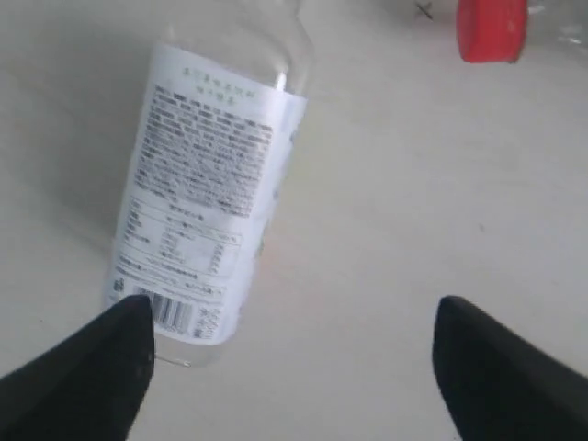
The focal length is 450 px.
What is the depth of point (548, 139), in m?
0.21
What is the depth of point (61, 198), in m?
0.25
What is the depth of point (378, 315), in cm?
24.6
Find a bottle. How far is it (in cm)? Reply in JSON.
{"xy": [225, 101], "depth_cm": 16.5}
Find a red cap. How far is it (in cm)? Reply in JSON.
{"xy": [491, 25], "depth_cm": 16.9}
